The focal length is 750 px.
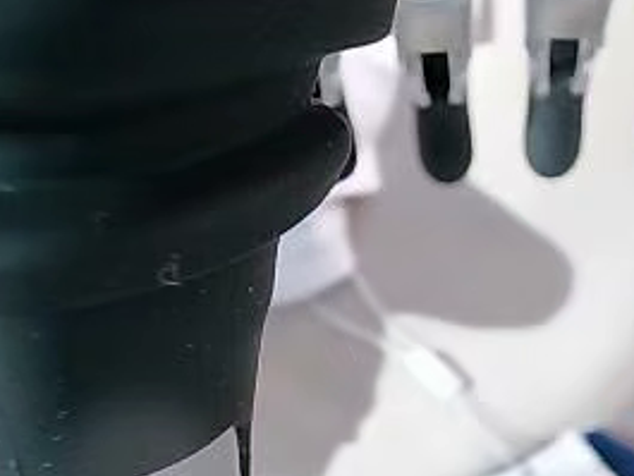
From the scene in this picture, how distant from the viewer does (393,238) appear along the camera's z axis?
0.846ft

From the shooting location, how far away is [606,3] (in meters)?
0.14

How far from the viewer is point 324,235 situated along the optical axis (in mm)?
252

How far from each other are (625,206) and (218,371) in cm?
19.7

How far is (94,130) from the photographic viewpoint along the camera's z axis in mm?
53

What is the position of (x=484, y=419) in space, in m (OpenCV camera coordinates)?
(0.060, 0.065, 0.259)

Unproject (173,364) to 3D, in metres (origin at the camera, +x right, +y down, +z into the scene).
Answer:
(-0.011, 0.010, 0.063)

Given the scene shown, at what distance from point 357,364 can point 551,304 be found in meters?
0.07

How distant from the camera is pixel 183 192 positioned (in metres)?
0.06

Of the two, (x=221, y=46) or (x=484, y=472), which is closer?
(x=221, y=46)

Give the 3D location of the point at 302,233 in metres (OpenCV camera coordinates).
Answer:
(-0.004, -0.001, 0.249)

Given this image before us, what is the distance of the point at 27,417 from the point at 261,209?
0.94 inches

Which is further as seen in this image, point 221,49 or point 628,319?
point 628,319

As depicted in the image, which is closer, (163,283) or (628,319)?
(163,283)

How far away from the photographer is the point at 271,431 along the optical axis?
0.926 ft

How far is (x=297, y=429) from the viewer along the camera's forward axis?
28.0 centimetres

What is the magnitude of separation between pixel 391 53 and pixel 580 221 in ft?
0.26

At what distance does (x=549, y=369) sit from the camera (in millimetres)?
249

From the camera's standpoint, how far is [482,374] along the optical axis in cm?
25.5
